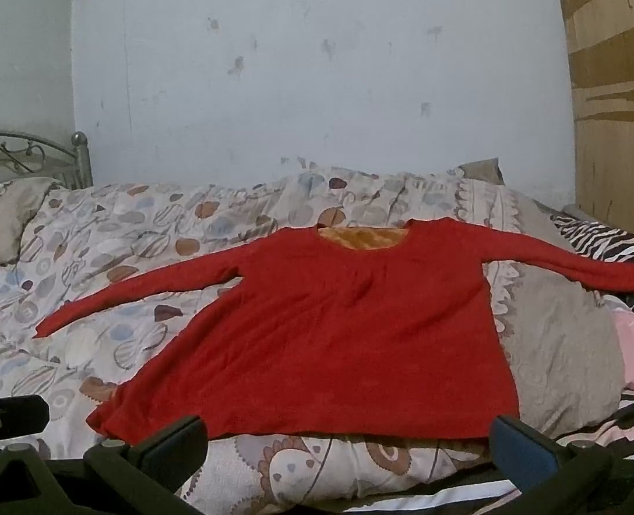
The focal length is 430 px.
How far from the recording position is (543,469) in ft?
0.278

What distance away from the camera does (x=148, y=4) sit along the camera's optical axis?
5.673 feet

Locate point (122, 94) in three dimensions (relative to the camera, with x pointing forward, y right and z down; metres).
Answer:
(1.873, -0.949, -0.813)

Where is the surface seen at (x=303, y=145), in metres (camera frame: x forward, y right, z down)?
(1.748, -0.059, -0.458)

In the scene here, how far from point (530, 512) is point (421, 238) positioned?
667 millimetres

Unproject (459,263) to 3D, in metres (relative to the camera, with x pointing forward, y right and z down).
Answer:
(0.572, 0.193, 0.005)

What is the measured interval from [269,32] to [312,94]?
13.50 inches

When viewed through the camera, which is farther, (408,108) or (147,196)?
(408,108)

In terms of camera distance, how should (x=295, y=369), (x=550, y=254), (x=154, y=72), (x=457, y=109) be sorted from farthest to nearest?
(x=154, y=72)
(x=457, y=109)
(x=550, y=254)
(x=295, y=369)

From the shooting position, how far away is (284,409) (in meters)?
0.294

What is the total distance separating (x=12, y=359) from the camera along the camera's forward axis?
21.46 inches

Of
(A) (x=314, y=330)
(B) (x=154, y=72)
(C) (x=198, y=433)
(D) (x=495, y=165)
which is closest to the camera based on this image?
(C) (x=198, y=433)

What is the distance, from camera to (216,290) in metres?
0.617

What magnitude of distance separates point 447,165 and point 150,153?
4.343ft

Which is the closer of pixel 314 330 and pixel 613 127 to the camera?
pixel 314 330

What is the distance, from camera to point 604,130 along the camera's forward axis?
115.1 cm

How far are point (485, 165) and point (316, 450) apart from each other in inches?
52.07

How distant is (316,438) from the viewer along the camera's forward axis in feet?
0.914

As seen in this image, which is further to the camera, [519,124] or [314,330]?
[519,124]

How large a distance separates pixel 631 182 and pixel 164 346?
4.022ft

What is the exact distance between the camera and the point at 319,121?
170.7 cm

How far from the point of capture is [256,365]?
40.2cm

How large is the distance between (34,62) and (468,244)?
2.099 meters
